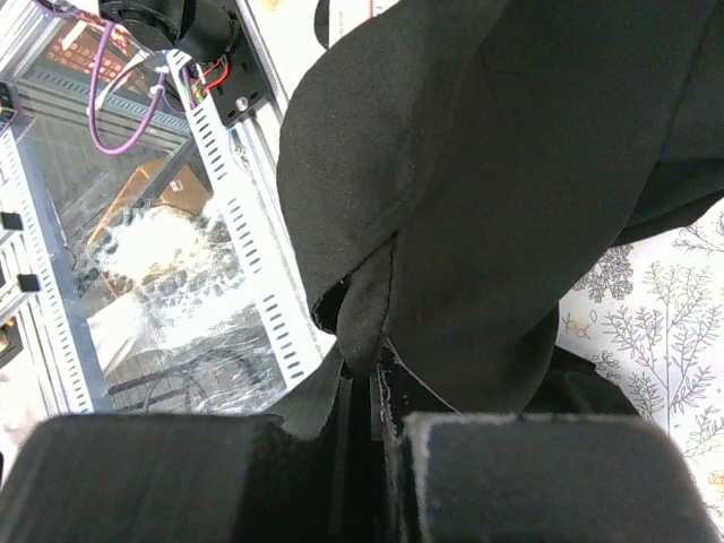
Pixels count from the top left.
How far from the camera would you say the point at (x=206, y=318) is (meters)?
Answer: 0.520 m
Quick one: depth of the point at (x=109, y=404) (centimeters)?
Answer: 60.2 cm
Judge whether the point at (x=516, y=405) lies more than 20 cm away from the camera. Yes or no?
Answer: Yes
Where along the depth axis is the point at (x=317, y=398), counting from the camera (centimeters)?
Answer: 8.3 cm
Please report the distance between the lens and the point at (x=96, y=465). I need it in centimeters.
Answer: 3.2 cm
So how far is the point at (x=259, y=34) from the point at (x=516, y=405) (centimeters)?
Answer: 45.5 cm
